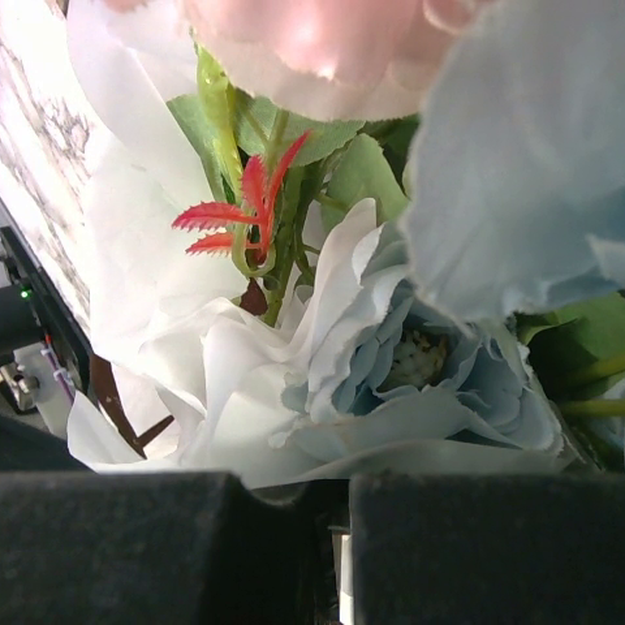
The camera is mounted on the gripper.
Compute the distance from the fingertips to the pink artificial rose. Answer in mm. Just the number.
113

